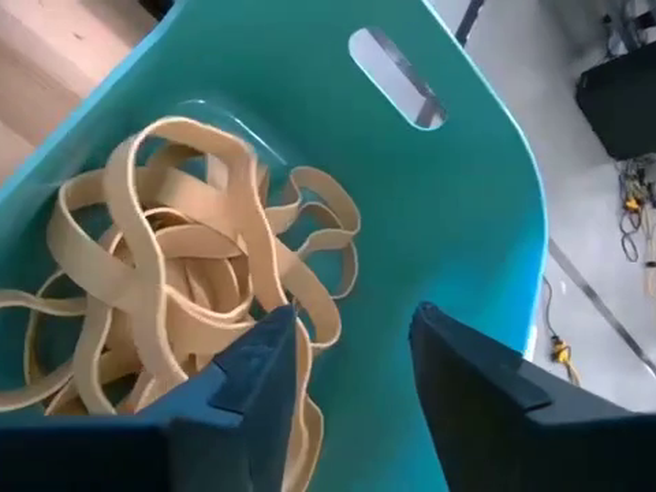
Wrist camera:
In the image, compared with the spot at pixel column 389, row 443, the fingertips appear higher.
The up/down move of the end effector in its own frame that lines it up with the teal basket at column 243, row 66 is 62mm up.
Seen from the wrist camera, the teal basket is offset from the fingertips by 46mm to the left.
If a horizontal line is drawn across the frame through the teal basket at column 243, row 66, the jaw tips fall below it.
